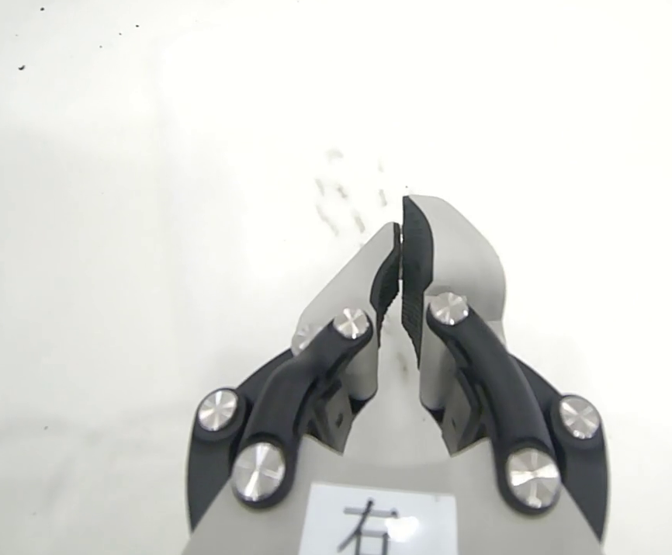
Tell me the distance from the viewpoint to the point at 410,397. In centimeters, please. Around 14.3 centimeters.
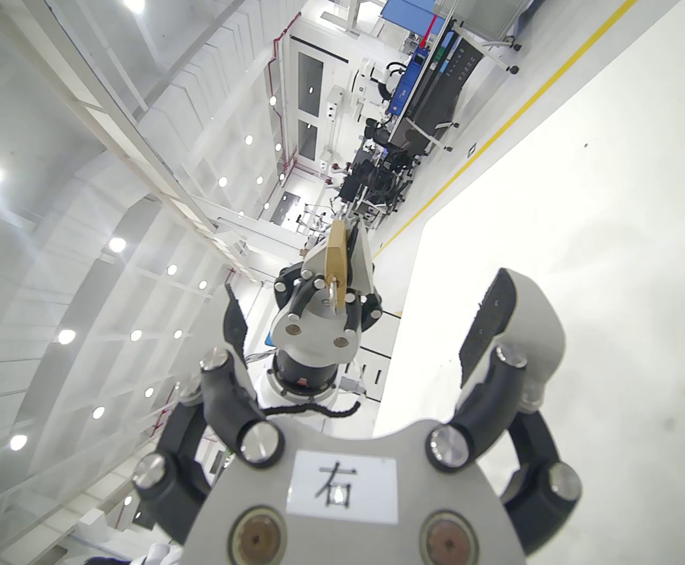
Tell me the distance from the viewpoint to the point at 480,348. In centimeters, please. Around 8.8 centimeters.
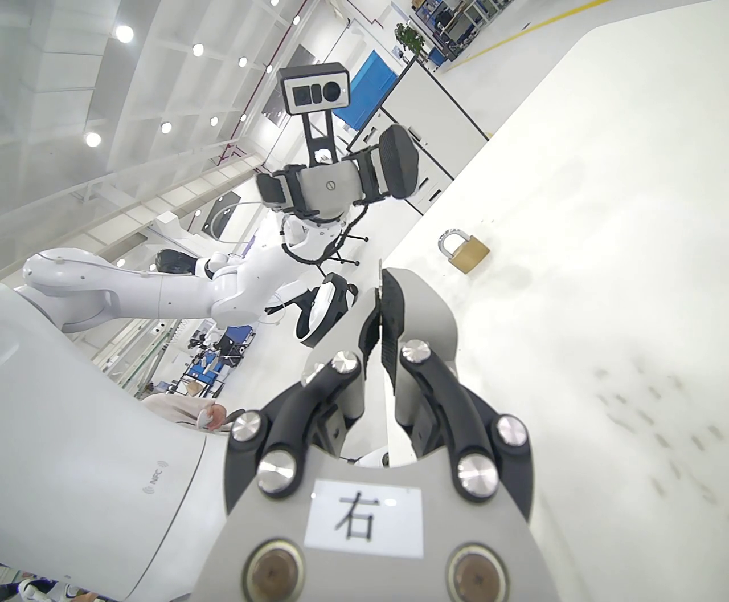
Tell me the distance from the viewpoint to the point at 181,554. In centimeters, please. Around 27.7 centimeters.
